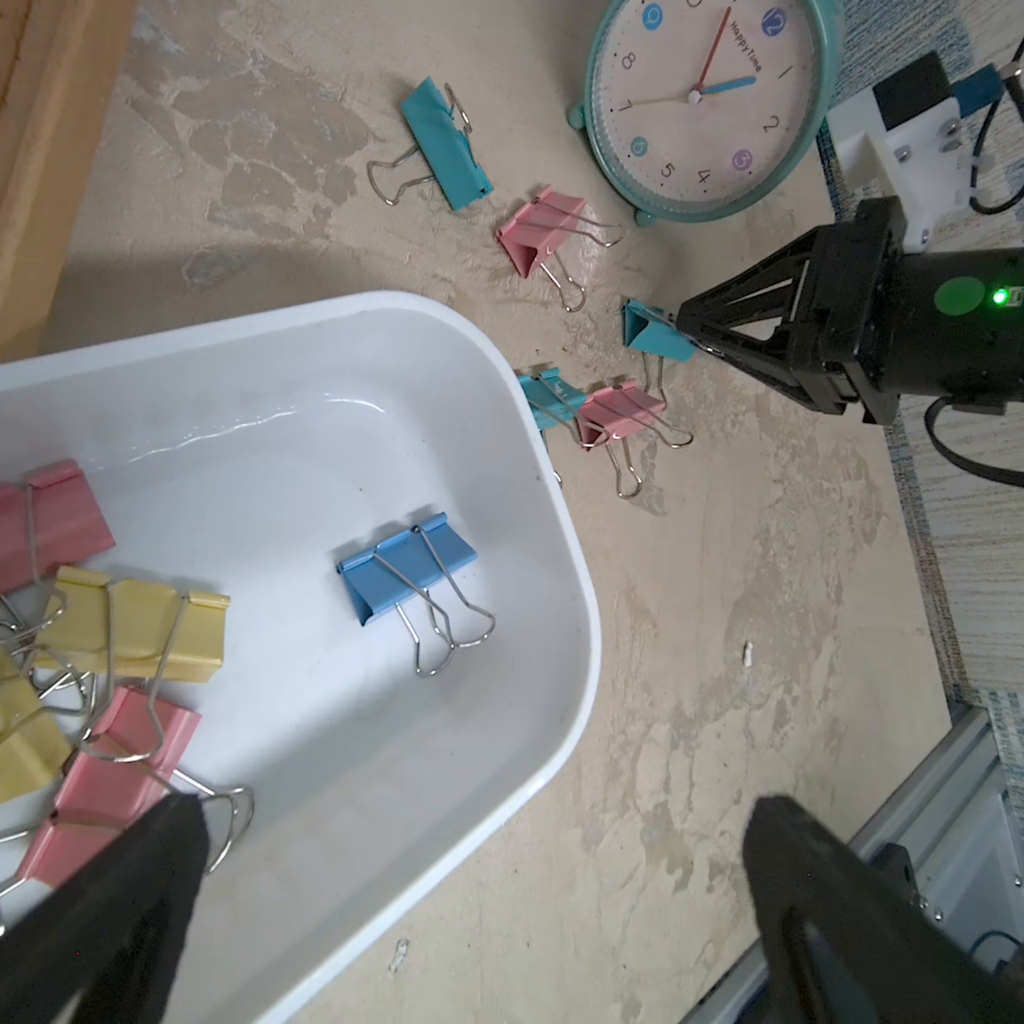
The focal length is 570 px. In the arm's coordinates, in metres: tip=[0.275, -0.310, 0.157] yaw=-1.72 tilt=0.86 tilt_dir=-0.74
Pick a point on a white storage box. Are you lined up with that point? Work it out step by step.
White storage box: at (576, 567)
Where the gripper would land if lowered straight down: (278, 720)
Gap right in the picture ≈ 0.087 m
Gap up in the picture ≈ 0.051 m
Picture right, in the arm's axes = (cos(yaw), sin(yaw)) = (cos(-1.72), sin(-1.72)) = (-0.149, -0.989)
Picture up, in the arm's axes = (-sin(yaw), cos(yaw)) = (0.989, -0.149)
Move = gap right × picture right + gap up × picture up = 0.087 × (-0.149, -0.989) + 0.051 × (0.989, -0.149) = (0.037, -0.094) m
Goal = tip + move = (0.275, -0.310) + (0.037, -0.094) = (0.312, -0.404) m
Distance to move = √(0.037² + (-0.094)²) = 0.101 m
Lined up (within 0.02 m)? 0.101 ≥ 0.02, so no
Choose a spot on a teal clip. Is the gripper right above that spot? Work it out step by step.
Teal clip: at (653, 330)
Where the gripper would land if lowered straight down: (278, 720)
Gap right in the picture ≈ 0.198 m
Gap up in the picture ≈ 0.193 m
Picture right, in the arm's axes = (cos(yaw), sin(yaw)) = (cos(-1.72), sin(-1.72)) = (-0.149, -0.989)
Picture up, in the arm's axes = (-sin(yaw), cos(yaw)) = (0.989, -0.149)
Move = gap right × picture right + gap up × picture up = 0.198 × (-0.149, -0.989) + 0.193 × (0.989, -0.149) = (0.161, -0.225) m
Goal = tip + move = (0.275, -0.310) + (0.161, -0.225) = (0.436, -0.535) m
Distance to move = √(0.161² + (-0.225)²) = 0.277 m
Lined up (within 0.02 m)? 0.277 ≥ 0.02, so no
